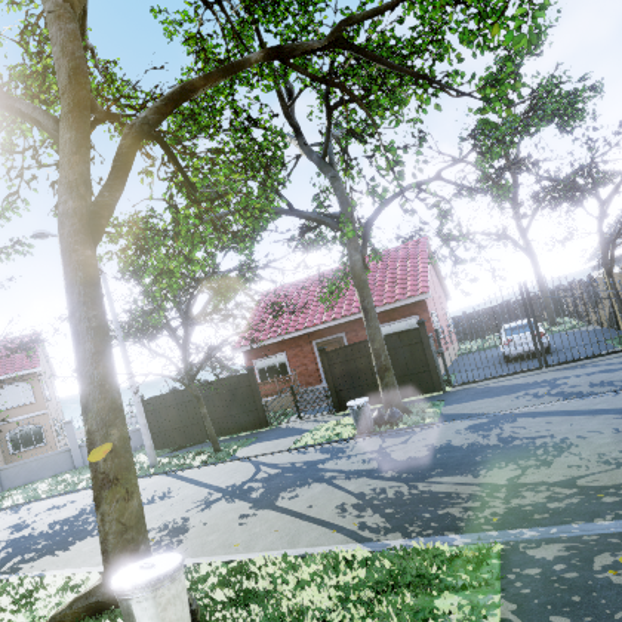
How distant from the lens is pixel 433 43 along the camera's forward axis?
1617 cm

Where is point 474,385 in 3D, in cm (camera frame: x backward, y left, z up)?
(-1611, -556, -264)

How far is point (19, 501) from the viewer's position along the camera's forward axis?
16.9 meters

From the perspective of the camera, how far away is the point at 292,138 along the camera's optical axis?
17456 millimetres

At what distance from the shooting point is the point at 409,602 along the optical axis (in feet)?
14.0

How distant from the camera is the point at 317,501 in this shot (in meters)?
8.27

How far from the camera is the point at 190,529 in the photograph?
335 inches

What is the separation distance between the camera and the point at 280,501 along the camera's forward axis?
29.0 feet

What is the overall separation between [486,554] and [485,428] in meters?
5.86

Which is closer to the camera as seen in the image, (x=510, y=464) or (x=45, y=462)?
(x=510, y=464)

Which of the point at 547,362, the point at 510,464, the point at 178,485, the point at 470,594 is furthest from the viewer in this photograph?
the point at 547,362

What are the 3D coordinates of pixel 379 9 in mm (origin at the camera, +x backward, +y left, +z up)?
(-7847, -1043, 4556)

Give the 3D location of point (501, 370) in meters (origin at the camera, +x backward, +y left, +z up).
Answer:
(-17.40, -6.95, -2.30)

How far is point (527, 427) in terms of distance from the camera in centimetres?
967

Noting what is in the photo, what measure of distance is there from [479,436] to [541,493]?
3784mm

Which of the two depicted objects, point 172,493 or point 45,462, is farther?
point 45,462

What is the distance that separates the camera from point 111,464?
581 centimetres

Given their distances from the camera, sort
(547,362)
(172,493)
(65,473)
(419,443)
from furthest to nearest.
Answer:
1. (65,473)
2. (547,362)
3. (172,493)
4. (419,443)

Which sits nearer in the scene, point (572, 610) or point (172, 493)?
point (572, 610)

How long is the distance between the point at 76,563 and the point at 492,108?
36.7 ft

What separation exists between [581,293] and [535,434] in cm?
2042

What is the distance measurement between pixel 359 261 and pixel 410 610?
11.6 m

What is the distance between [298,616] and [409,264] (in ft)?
69.9
